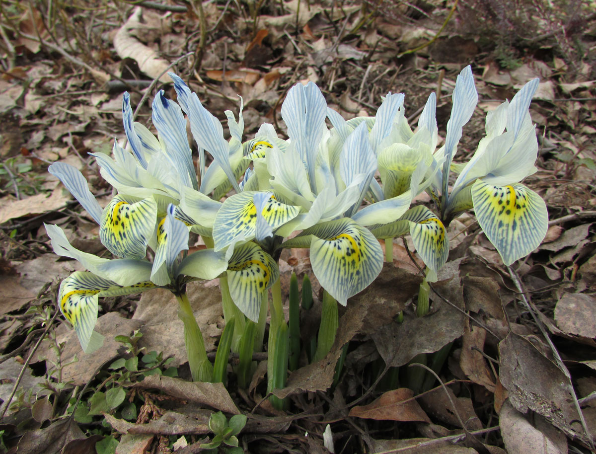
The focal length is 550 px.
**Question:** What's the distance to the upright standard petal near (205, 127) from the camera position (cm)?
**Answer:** 19.0 centimetres

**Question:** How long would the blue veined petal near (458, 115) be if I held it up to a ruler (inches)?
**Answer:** 1.8 inches

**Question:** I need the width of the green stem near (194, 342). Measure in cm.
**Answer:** 0.6 centimetres

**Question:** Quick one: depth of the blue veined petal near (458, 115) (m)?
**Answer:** 0.198 metres

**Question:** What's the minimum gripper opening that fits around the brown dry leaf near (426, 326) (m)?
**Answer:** 0.031 metres

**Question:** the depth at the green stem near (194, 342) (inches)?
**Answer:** 8.1 inches

